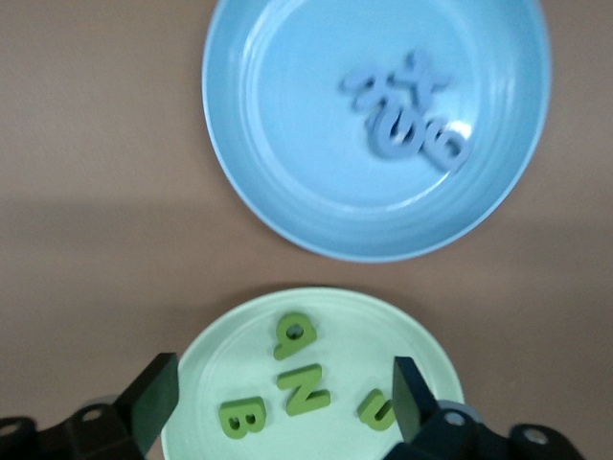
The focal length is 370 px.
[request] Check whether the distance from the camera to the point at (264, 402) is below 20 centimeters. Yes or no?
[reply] No.
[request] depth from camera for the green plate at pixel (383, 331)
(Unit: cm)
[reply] That's 23.6 centimeters.
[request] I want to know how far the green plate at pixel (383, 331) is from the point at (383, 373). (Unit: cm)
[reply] 3.1 centimeters
